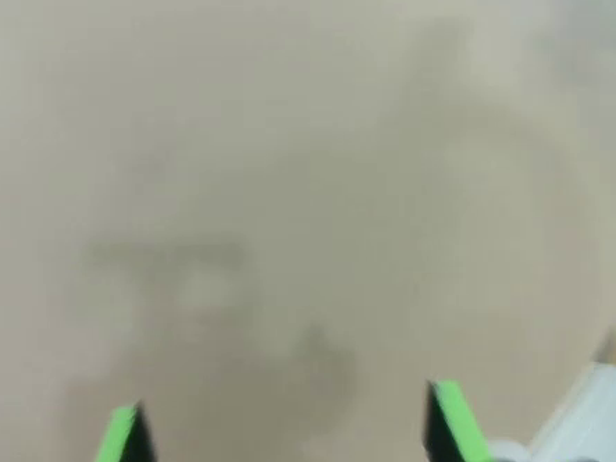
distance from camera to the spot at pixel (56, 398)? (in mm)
235 mm
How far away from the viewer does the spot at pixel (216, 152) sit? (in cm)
27.7 cm
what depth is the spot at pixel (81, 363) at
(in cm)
24.2 cm
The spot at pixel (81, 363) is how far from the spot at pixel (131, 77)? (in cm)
16.3 cm
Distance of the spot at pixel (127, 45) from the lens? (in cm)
27.0 cm
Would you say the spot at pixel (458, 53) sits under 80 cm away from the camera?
yes
